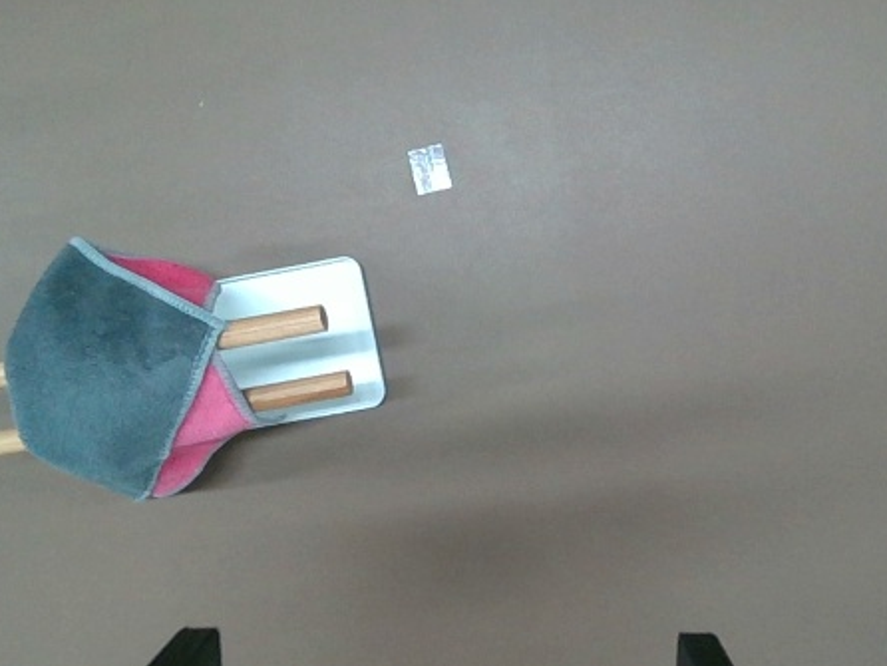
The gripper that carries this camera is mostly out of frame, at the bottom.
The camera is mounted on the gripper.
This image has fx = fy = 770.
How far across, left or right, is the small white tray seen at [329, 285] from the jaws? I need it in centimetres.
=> Probably 10.9 centimetres left.
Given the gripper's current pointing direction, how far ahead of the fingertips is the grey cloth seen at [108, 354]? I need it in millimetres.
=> Estimated 253 millimetres.
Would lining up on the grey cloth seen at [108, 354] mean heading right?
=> No.
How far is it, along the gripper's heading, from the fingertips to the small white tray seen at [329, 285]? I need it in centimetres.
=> Roughly 37.6 centimetres ahead of the tips.
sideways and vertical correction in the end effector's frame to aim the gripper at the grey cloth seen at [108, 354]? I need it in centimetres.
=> Move the gripper 20.2 centimetres left and 4.0 centimetres up.
